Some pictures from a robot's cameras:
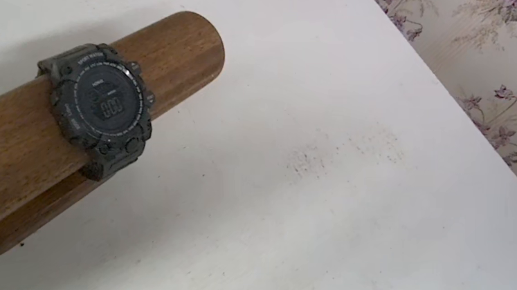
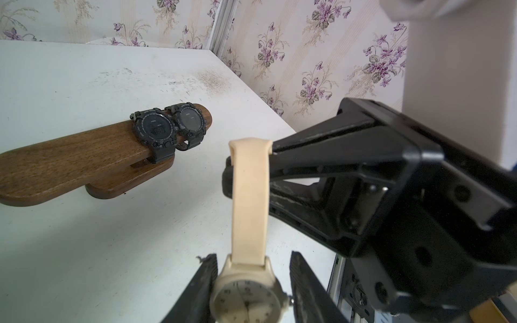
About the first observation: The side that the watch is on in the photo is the left.
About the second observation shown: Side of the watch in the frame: left.
